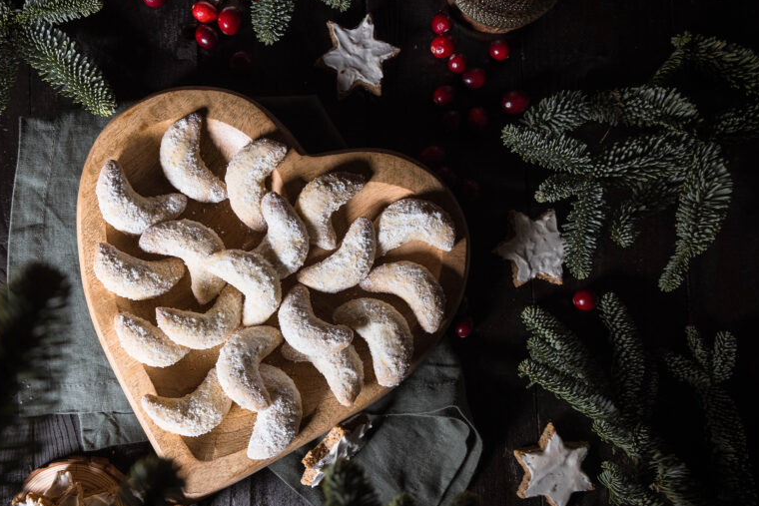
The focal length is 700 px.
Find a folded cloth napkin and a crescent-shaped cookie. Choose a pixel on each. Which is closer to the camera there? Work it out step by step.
Folded cloth napkin: at (93, 391), depth ≈ 42.5 cm
Crescent-shaped cookie: at (276, 416), depth ≈ 38.6 cm
Compare the depths: 38.6 < 42.5
Closer: crescent-shaped cookie
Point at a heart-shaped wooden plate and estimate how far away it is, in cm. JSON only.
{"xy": [289, 180], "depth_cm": 40.5}
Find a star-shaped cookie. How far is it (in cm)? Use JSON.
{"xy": [553, 470], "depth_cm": 44.8}
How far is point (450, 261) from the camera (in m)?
0.418
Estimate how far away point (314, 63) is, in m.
0.444
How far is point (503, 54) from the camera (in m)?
0.445
